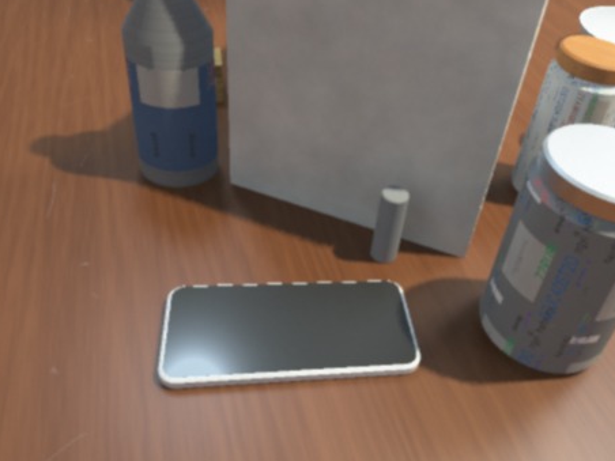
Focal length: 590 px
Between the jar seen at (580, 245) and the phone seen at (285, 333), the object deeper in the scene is the phone.
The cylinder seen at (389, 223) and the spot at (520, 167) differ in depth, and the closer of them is the cylinder seen at (389, 223).
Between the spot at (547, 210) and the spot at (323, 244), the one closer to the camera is the spot at (547, 210).
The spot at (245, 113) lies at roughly 44.8 cm from the camera.
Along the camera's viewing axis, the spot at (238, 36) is 41.1 cm out.
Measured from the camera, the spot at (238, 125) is 45.8 cm away.
